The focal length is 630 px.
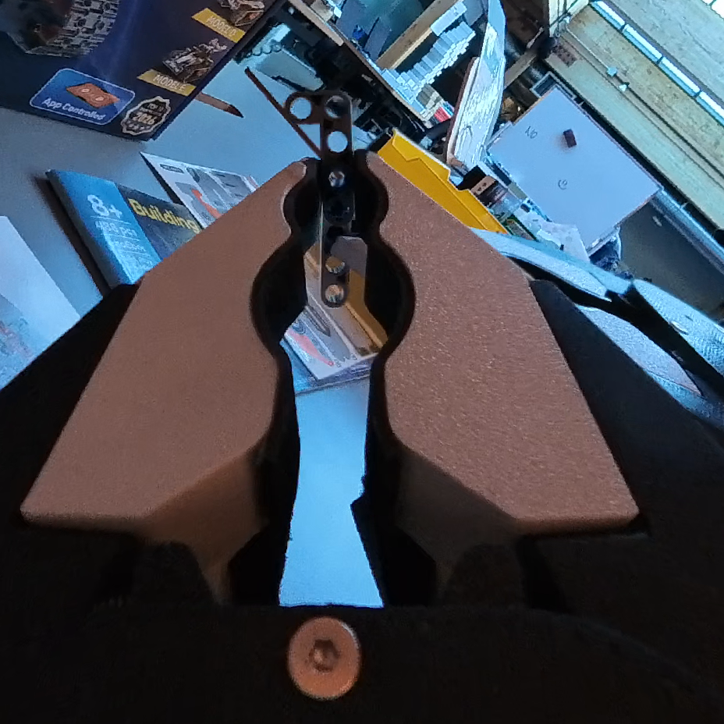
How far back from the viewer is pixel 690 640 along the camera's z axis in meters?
0.06

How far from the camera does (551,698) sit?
5.6 cm

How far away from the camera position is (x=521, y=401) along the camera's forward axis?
0.08 metres

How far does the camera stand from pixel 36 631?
0.202 feet

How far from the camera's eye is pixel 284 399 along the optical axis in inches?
3.12

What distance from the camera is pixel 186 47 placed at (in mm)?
295

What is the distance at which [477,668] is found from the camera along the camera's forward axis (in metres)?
0.06

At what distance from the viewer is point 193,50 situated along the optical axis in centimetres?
30.1

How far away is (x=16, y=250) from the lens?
21.1 cm
